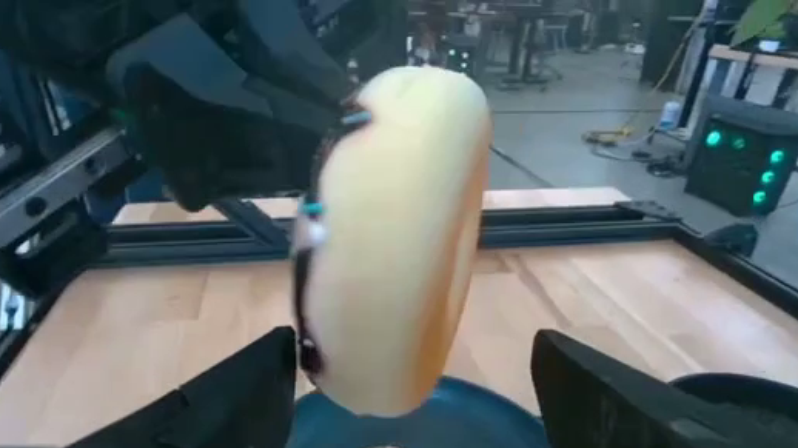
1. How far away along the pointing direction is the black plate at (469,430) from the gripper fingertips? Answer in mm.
I'd say 171 mm.
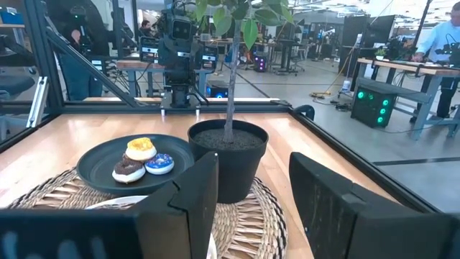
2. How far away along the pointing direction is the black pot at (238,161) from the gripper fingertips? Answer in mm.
I'd say 182 mm.
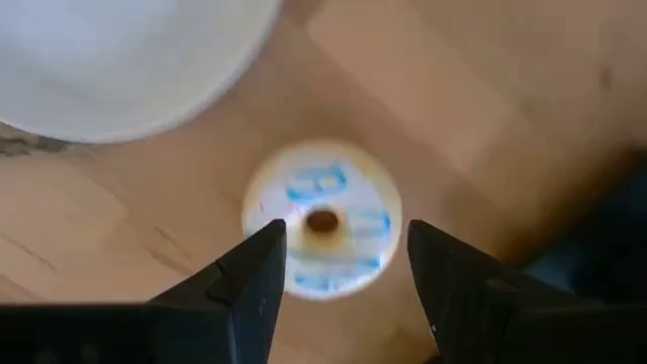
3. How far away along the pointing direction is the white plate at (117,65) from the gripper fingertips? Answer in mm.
I'd say 84 mm.
